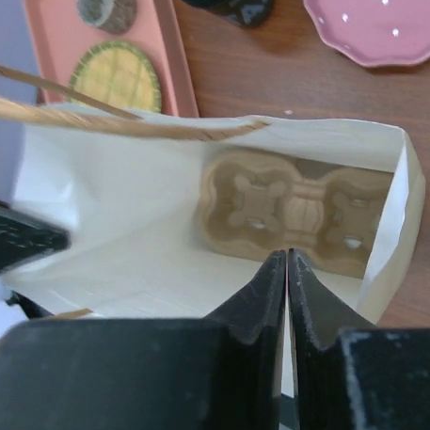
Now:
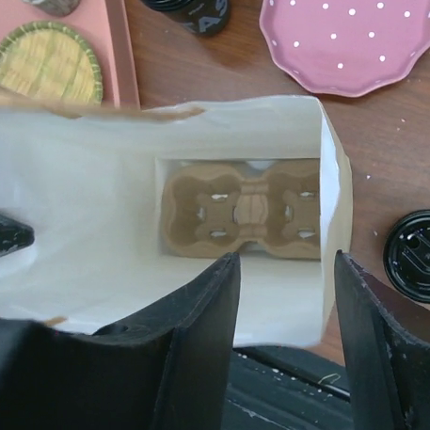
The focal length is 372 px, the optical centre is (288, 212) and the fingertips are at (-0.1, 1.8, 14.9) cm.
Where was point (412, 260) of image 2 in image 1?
out of view
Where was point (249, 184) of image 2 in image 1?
[303, 185]
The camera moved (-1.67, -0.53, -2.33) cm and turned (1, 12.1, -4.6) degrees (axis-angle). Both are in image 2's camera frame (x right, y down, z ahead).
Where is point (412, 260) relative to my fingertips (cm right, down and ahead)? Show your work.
Same point in image 1: out of view, so can't triangulate
Depth ≈ 37.1 cm
Right of the camera = (x - centre x) × depth / focal length = (412 - 288) × 37.1 / 372 = 12.4 cm
Down from the camera = (y - centre y) × depth / focal length = (260 - 212) × 37.1 / 372 = 4.8 cm
Offset = (right, down, depth) - fingertips = (12.4, 4.8, 37.1) - (-0.1, 1.8, 14.9) = (12.5, 3.0, 22.2) cm
Between the fingers? no
